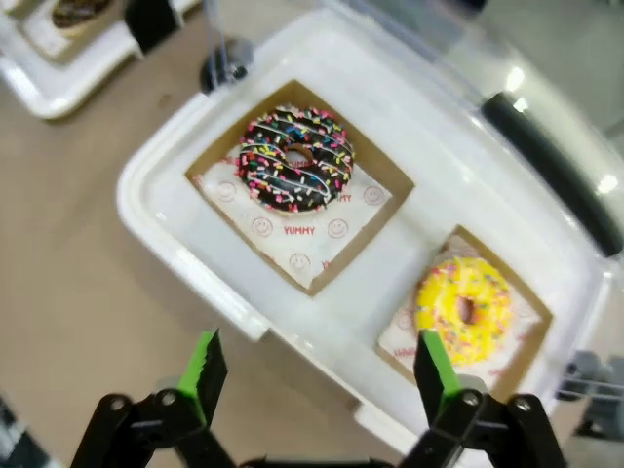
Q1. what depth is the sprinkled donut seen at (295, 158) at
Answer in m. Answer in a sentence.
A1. In camera coordinates, the sprinkled donut seen at (295, 158) has a depth of 0.289 m.

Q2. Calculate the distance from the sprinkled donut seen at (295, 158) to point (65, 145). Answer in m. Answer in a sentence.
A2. The straight-line distance between the sprinkled donut seen at (295, 158) and point (65, 145) is 0.239 m.

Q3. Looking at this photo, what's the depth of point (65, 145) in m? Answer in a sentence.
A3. Measured from the camera, point (65, 145) is 0.288 m away.

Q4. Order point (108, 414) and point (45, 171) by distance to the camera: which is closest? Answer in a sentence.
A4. Between point (108, 414) and point (45, 171), the lens is nearest to point (108, 414).

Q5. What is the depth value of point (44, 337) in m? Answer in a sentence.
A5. Point (44, 337) sits 0.257 m from the camera.

